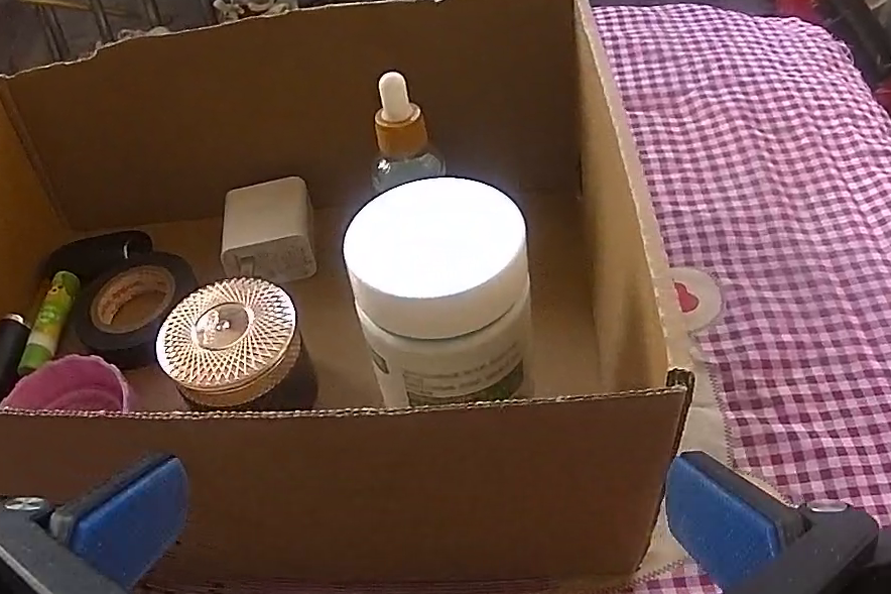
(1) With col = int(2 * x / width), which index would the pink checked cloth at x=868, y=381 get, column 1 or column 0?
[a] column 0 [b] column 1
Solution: b
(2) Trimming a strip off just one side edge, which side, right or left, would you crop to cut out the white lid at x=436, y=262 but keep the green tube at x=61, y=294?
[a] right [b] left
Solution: a
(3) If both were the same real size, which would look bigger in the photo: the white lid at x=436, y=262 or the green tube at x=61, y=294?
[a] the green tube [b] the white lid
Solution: b
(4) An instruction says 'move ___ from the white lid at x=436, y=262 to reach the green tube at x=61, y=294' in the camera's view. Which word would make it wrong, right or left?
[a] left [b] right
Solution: b
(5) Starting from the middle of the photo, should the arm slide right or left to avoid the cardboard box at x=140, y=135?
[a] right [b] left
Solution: a
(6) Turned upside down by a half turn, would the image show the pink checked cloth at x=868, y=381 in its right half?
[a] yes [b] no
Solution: b
